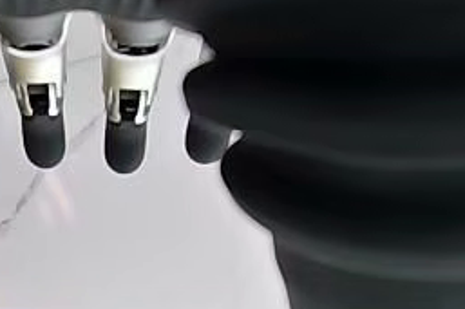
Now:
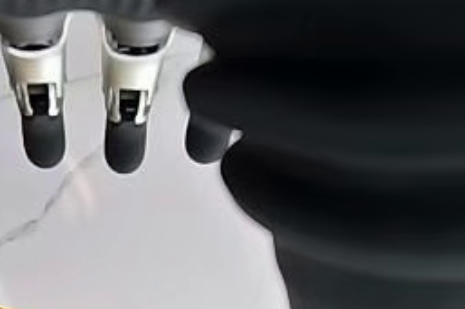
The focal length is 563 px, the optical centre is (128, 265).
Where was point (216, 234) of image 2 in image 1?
[195, 230]
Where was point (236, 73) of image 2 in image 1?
on the gripper
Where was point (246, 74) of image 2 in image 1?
on the gripper
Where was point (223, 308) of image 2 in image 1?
[205, 307]
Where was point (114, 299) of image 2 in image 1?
[92, 301]
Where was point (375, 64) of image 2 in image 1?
on the gripper
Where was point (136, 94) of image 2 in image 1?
on the gripper
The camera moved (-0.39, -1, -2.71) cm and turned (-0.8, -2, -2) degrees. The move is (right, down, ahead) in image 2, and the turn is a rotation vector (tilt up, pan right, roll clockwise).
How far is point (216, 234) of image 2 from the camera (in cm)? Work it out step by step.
In image 1: (195, 230)
Lens distortion: small
With the camera's turn undone = (195, 230) rotated by (0.8, 2, 2) degrees = (216, 225)
Parallax in y = 225 - 234 = -9 px, too small to triangulate
Depth: about 78.2 cm
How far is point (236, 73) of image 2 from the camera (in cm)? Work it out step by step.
In image 1: it moves with the camera, so can't triangulate
Depth: about 6.1 cm
